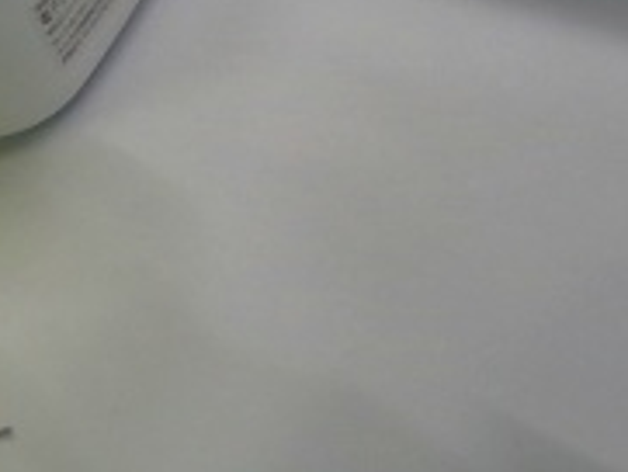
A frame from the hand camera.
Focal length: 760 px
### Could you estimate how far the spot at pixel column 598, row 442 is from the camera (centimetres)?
12.9 cm

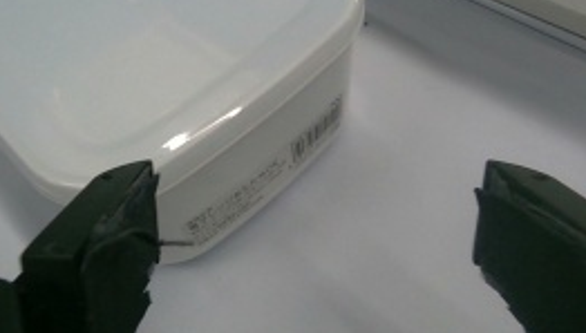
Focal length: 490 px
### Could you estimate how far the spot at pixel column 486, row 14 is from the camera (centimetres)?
22.3 cm

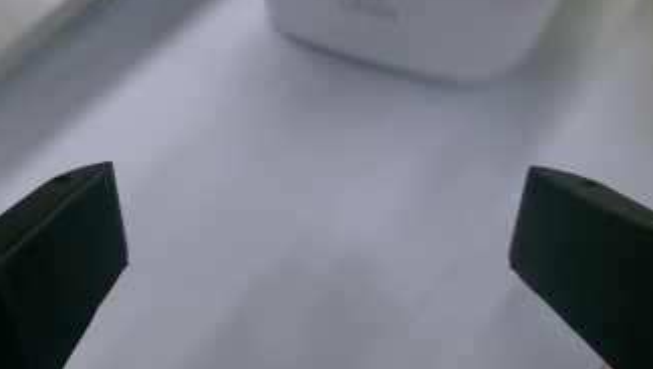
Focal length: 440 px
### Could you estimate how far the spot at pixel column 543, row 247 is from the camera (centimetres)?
9.0 cm

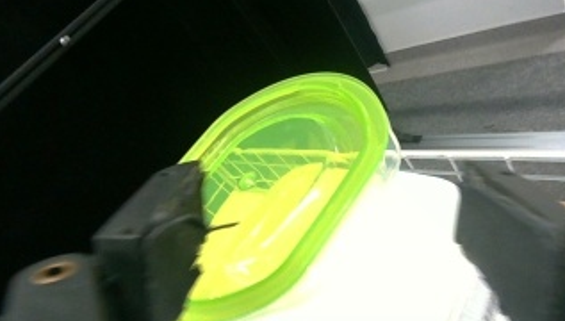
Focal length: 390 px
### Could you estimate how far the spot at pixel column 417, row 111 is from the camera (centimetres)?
159.4 cm

